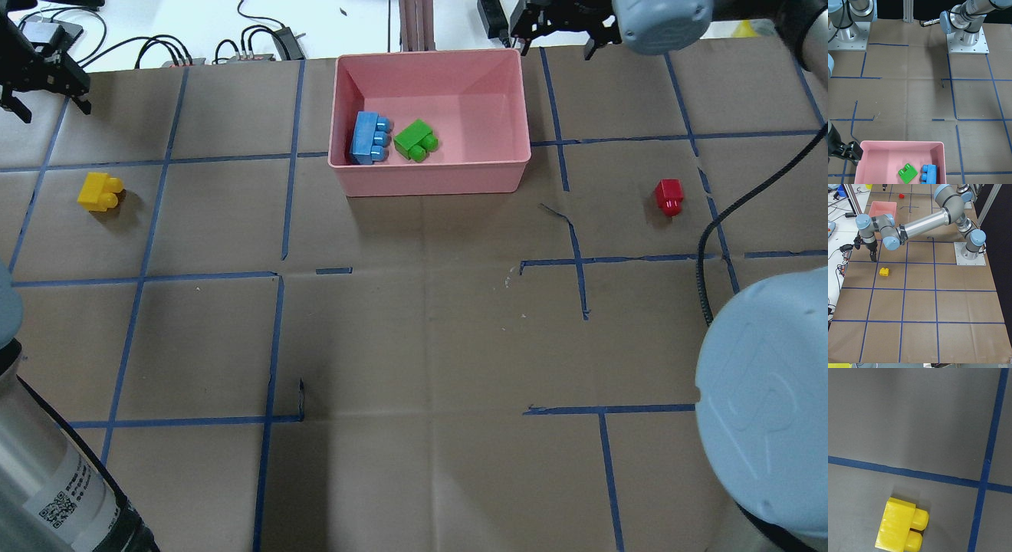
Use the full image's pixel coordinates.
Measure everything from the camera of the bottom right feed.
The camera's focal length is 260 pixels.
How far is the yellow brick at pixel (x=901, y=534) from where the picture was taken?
Approx. 0.320 metres
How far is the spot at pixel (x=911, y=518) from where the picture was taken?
Approx. 0.320 metres
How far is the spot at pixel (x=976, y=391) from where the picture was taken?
Approx. 0.345 metres
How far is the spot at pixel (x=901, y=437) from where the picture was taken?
Approx. 0.348 metres
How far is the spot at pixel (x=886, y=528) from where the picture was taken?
Approx. 0.319 metres
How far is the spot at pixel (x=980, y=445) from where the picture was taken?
Approx. 0.347 metres
